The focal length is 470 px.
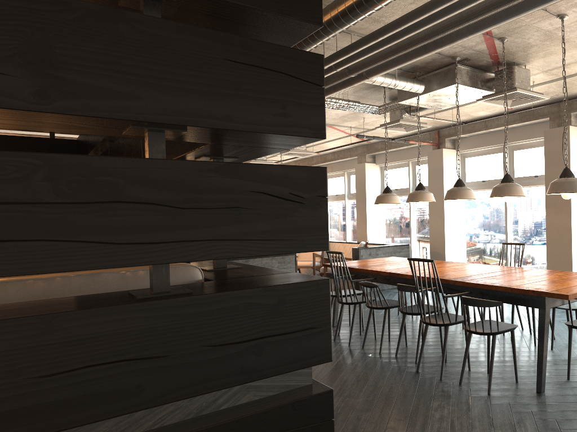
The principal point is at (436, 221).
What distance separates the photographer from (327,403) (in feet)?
5.30

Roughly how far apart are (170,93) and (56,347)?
71cm

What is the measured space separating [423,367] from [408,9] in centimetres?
313

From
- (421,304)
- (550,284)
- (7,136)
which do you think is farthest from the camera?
(7,136)

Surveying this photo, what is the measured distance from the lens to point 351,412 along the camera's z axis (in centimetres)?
337

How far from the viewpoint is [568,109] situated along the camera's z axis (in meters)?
7.09

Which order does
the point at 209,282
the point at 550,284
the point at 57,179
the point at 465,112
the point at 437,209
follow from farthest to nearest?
the point at 437,209 > the point at 465,112 > the point at 550,284 > the point at 209,282 > the point at 57,179

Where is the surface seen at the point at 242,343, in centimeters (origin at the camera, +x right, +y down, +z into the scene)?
(-59, 37, 143)

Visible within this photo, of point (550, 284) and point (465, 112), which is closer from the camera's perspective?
point (550, 284)

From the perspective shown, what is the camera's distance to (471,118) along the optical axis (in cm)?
843

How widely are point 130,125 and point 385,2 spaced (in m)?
2.14

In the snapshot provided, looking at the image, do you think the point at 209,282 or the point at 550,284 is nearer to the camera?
the point at 209,282

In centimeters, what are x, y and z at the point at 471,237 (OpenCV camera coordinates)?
(68, 33, 931)

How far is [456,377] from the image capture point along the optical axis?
402 cm

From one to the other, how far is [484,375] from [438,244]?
527 centimetres

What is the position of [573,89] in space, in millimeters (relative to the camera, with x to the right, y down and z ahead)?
(1895, -1839, 6542)

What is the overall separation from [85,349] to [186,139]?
27.7 inches

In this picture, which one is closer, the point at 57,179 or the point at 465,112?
the point at 57,179

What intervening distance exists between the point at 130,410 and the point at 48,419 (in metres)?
0.17

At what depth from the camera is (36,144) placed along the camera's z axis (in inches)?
198

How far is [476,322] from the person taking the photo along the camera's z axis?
402 cm

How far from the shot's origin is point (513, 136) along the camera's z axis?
324 inches

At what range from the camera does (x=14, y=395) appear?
3.55 feet
